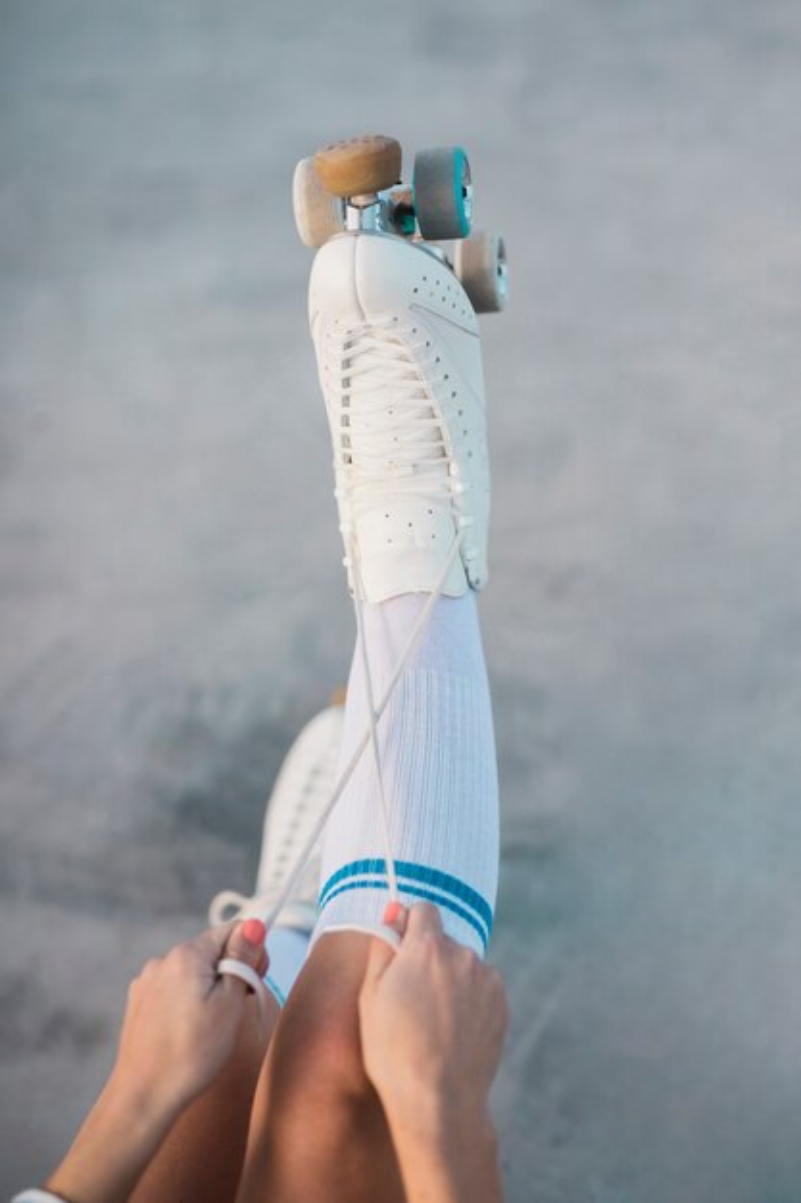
Query: How about the white knee-high sock at (417, 779), does it exceed 41 mm across? Return a boolean.
Result: True
Query: Measure the width of the white roller skate at (402, 360) from the image. Give it in mm. No need to be exact.
Result: 96 mm
